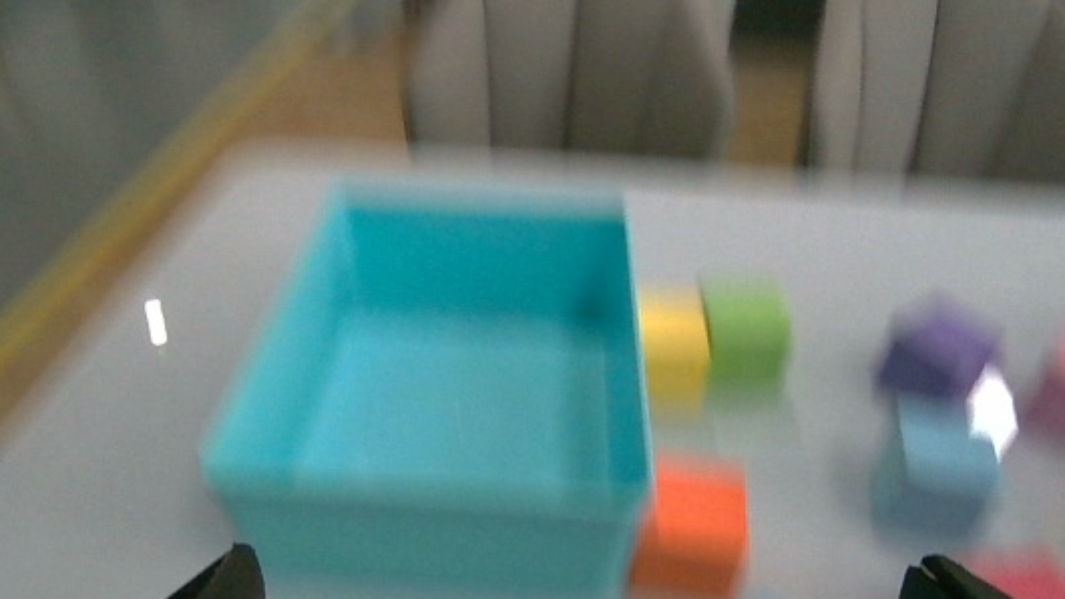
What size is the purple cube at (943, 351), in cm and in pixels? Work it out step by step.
Real size ≈ 6.8 cm
Edge pixels: (925, 396), (961, 308)
Size in the image = √((961 - 925)² + (396 - 308)²) = 95 px
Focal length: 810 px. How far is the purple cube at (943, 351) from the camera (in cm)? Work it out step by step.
Distance from the camera = focal length · real size / size in the image = 810 · 6.8 / 95 = 58.0 cm
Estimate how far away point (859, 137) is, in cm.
101.2
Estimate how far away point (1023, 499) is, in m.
0.52
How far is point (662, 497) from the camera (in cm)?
43.8
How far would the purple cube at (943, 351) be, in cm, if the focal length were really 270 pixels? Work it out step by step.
Distance from the camera = focal length · real size / size in the image = 270 · 6.8 / 95 = 19.3 cm
